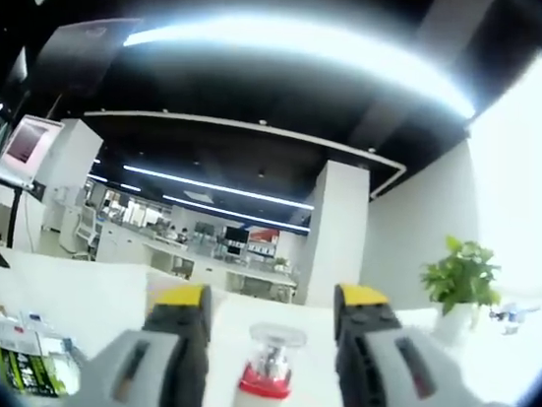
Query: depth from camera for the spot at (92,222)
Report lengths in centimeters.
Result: around 224 centimeters
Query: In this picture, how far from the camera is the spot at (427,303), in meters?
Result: around 1.67 meters
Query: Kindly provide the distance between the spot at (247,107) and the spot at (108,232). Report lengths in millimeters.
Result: around 2605 millimeters
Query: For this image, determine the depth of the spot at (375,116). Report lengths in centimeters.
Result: around 204 centimeters
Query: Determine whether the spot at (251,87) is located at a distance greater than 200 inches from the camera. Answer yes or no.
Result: no
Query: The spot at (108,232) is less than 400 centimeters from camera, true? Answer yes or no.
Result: yes
